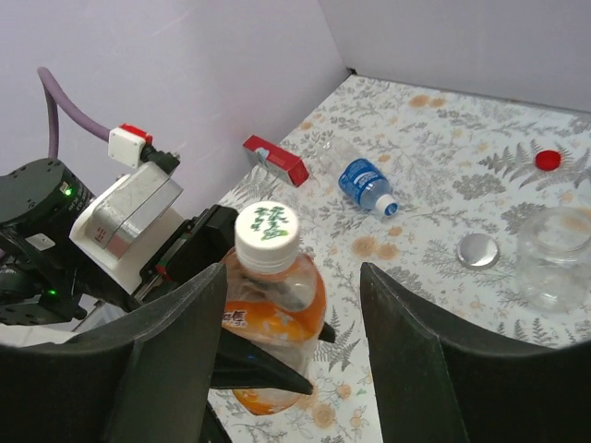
Query: Consider two claims. First: the red cap at column 548, row 159 is farther from the lens than the white cap at column 268, row 226. Second: the white cap at column 268, row 226 is farther from the lens than the red cap at column 548, row 159. Which one is wrong, the first claim or the second claim?
Result: the second claim
Query: Which would be easier to squeeze onto a nearly full shelf, the white cap at column 268, row 226 or the red box at column 286, row 165?
Result: the white cap
Query: If a line-scan sensor read this frame column by column starting from the right edge, which would it capture first, the blue-labelled bottle at column 357, row 177 or the silver cap at column 476, row 251?
Result: the silver cap
Query: When swapping the blue-labelled bottle at column 357, row 177 and the white cap at column 268, row 226, which object travels toward the left of the frame: the blue-labelled bottle at column 357, row 177 or the white cap at column 268, row 226?
Result: the blue-labelled bottle
Query: If paint floods the photo upward from the bottom, does the silver cap at column 476, row 251 stay clear of it longer than the blue-labelled bottle at column 357, row 177?
Result: no
Query: Which direction, left or right in the image, do you nudge the white cap at column 268, row 226 to move it nearer the silver cap at column 476, row 251?
Result: right
